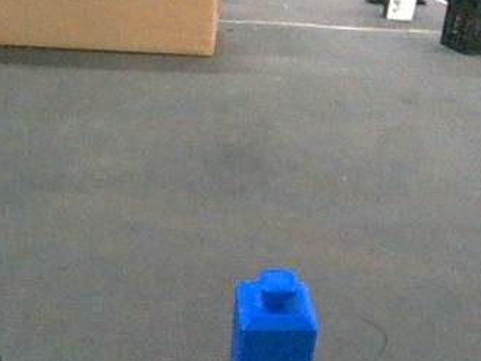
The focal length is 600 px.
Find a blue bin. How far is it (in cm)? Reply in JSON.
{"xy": [274, 313], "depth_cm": 35.0}
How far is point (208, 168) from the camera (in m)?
0.706
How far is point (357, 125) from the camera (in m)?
0.857
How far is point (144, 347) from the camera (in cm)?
42.9
